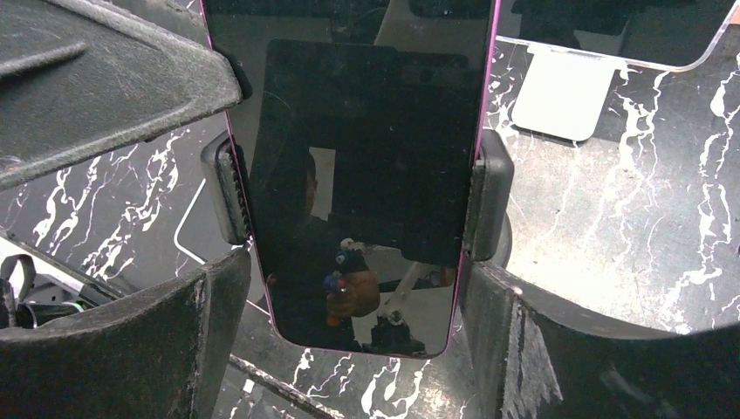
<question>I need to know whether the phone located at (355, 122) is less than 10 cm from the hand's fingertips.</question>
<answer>Yes.</answer>
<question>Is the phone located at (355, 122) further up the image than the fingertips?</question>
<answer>Yes.</answer>
